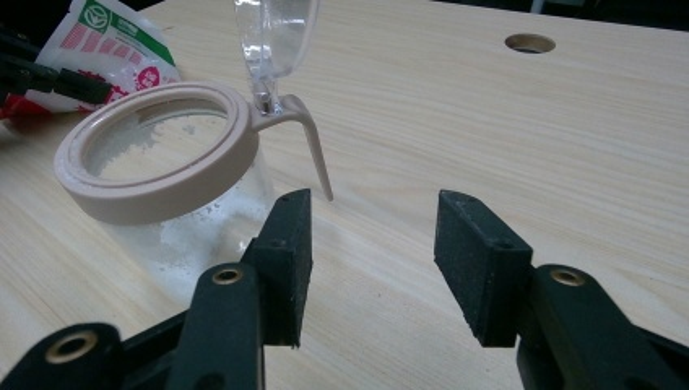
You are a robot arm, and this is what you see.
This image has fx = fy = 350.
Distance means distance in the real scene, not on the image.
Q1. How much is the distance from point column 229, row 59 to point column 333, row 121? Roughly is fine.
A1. 18 cm

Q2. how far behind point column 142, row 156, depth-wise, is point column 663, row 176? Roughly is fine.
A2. 6 cm

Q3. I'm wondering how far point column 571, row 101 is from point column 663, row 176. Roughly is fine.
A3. 9 cm

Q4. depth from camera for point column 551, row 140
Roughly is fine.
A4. 26 cm

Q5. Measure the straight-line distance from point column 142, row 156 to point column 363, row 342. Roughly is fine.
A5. 14 cm

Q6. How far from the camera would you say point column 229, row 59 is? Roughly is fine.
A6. 40 cm

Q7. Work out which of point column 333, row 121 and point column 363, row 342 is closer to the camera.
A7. point column 363, row 342

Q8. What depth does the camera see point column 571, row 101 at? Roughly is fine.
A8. 29 cm

